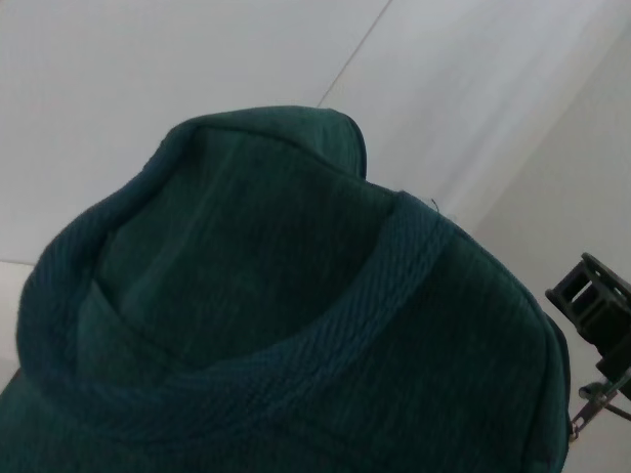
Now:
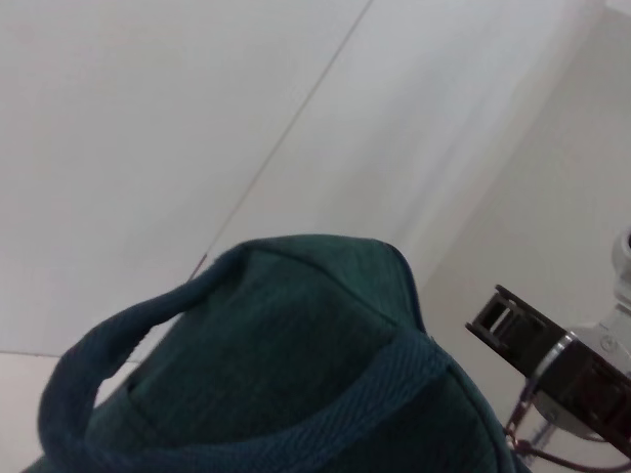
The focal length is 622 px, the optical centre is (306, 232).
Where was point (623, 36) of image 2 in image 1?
out of view
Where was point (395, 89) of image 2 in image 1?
[462, 18]
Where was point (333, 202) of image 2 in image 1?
[390, 136]
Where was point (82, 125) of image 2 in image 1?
[149, 45]
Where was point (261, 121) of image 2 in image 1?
[323, 47]
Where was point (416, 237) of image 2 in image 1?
[472, 177]
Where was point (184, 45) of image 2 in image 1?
out of view
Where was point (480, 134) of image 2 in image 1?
[547, 70]
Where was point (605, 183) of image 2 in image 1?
out of view
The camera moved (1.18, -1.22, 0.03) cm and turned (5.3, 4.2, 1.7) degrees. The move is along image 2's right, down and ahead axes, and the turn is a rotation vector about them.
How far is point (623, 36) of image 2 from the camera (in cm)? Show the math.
Match in image 1: out of view, so can't triangulate
Estimated depth ≈ 162.0 cm
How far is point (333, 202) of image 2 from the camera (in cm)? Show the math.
Match in image 1: (390, 136)
Lens distortion: small
Corrected for the turn = (390, 136) rotated by (-5.3, -4.2, -1.7) degrees = (341, 193)
Shift in y = 193 - 202 = -9 px, too small to triangulate
Estimated depth ≈ 87.4 cm
